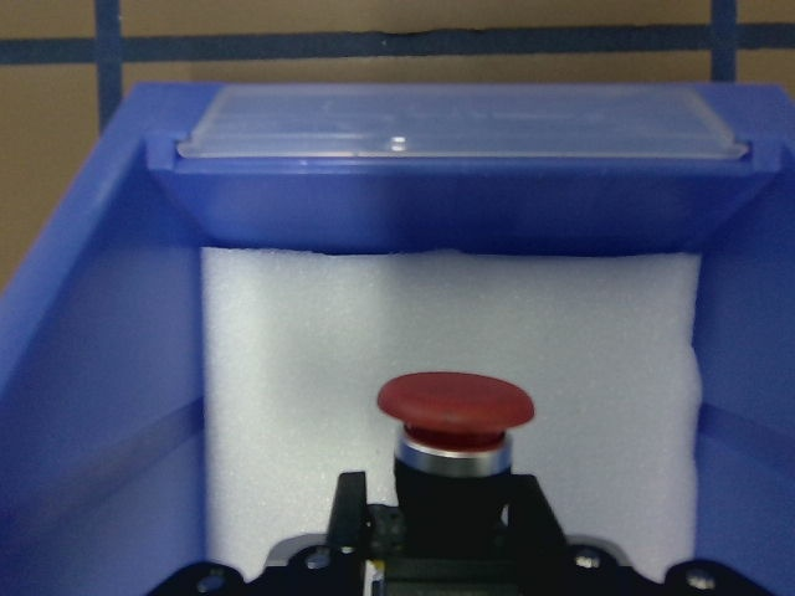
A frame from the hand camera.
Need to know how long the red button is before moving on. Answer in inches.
I make the red button about 1.4 inches.
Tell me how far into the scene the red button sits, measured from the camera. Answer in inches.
The depth is 5.0 inches.
